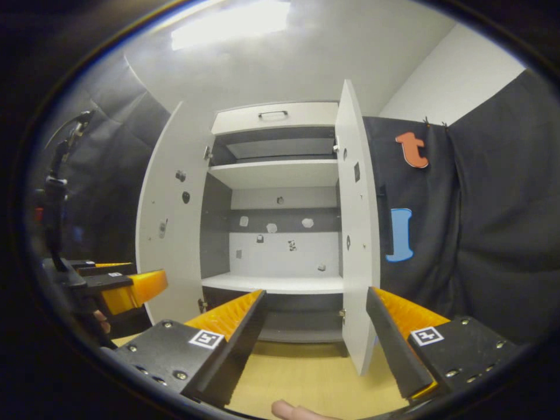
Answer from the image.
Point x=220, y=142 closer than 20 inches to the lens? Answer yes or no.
No.

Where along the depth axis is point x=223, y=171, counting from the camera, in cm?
Maybe 65.0 centimeters.

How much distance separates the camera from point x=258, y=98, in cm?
It's roughly 179.5 centimeters from the lens.

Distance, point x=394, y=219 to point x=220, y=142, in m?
I get 0.901 meters.

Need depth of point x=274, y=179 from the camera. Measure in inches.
I'd estimate 28.6 inches.

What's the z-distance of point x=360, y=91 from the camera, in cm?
The camera is 152.1 centimeters from point x=360, y=91.

